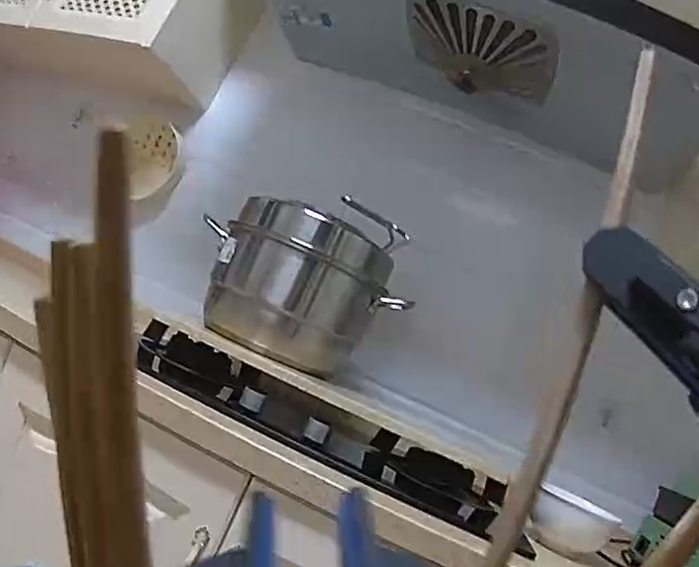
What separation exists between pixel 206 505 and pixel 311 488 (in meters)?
0.13

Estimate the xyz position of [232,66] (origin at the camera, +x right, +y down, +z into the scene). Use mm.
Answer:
(-283, -550, 1445)

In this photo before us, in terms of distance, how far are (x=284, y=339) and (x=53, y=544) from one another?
0.46 meters

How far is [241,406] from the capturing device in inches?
32.16

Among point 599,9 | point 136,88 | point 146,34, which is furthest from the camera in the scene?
point 136,88

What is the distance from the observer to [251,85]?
4.686ft

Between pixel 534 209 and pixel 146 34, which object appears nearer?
pixel 146 34

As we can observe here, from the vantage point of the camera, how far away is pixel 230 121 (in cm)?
141.8

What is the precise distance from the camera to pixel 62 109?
4.940ft

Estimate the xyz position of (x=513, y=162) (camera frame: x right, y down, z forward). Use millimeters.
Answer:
(359, -269, 1290)

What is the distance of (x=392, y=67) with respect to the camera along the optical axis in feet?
4.24

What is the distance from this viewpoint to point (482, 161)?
1302 millimetres

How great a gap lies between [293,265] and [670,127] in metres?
0.71

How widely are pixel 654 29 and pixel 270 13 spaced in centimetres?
99.3

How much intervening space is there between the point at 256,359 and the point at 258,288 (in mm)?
123

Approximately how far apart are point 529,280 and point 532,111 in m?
0.36

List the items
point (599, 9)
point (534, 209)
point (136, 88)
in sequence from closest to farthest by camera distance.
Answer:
1. point (599, 9)
2. point (534, 209)
3. point (136, 88)

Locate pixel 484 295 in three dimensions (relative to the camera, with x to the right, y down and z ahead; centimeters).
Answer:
(28.0, 2.1, 124.5)

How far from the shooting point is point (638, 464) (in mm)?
1122

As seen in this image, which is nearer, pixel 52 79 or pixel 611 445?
pixel 611 445

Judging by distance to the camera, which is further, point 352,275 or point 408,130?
point 408,130

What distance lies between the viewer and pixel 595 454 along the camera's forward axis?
114.3cm

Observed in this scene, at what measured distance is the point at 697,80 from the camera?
0.80 m
